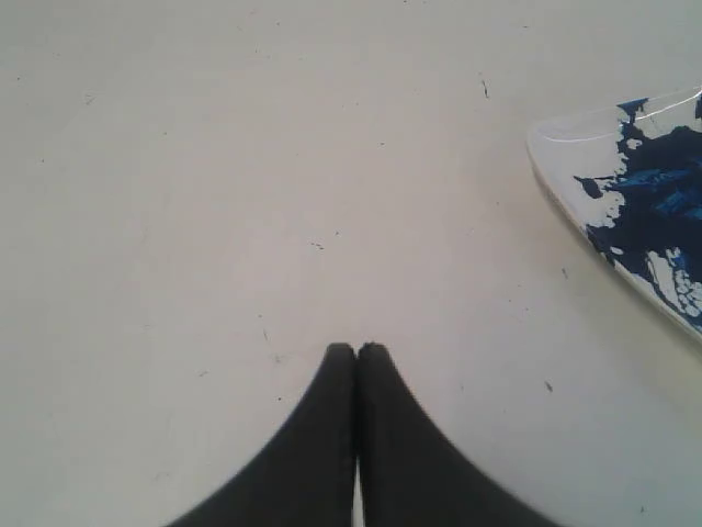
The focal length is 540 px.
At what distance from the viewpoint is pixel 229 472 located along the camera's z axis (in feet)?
0.746

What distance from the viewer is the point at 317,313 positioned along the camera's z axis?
0.281m

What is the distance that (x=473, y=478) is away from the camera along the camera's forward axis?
70mm

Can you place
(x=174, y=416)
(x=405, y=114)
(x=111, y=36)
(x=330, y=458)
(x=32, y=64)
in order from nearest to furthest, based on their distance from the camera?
1. (x=330, y=458)
2. (x=174, y=416)
3. (x=405, y=114)
4. (x=32, y=64)
5. (x=111, y=36)

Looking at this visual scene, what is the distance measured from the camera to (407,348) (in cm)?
26.8

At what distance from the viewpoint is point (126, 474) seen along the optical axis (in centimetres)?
22.6

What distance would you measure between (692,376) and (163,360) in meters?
0.254

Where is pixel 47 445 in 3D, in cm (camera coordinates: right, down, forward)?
(-12.9, 8.8, 23.3)

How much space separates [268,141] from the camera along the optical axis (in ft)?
1.261

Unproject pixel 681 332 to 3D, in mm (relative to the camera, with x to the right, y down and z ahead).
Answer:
(170, 47, 279)

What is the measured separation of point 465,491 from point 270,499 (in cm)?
2.4

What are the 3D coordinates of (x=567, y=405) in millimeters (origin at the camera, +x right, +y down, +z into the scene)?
(100, 76, 250)

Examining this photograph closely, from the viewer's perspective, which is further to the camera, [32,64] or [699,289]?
[32,64]

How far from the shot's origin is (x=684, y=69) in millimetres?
471

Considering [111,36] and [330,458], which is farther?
[111,36]

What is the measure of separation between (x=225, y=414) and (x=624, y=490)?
0.173m

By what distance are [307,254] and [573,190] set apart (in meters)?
0.172

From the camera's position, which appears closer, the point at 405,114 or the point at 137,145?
the point at 137,145

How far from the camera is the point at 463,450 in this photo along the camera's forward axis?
235 millimetres

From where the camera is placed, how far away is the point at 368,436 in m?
0.083

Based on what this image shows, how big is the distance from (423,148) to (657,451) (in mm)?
228

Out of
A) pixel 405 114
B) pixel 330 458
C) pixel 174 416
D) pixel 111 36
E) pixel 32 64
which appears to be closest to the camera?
pixel 330 458

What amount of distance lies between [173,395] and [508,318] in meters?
0.169
